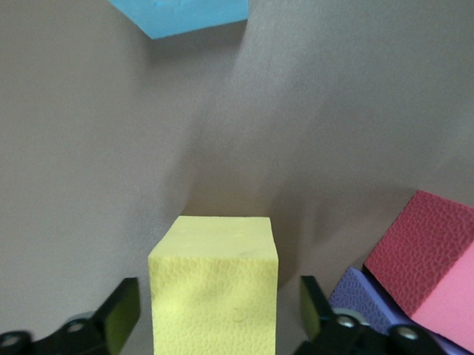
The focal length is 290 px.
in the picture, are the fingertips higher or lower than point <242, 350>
higher

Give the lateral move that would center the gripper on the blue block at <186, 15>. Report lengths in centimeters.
1.6 left

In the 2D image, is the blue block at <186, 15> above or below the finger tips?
above

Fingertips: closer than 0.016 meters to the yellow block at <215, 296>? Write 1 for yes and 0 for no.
0

